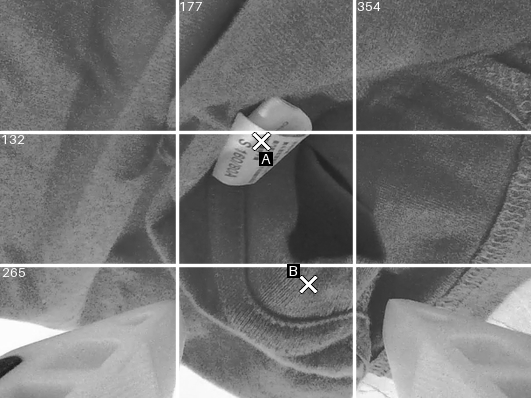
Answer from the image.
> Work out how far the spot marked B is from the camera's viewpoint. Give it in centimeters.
Depth: 8.6 centimetres.
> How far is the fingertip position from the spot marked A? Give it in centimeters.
4.8 centimetres from the fingertips.
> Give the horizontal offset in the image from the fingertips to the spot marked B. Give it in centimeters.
Probably 0.6 centimetres right.
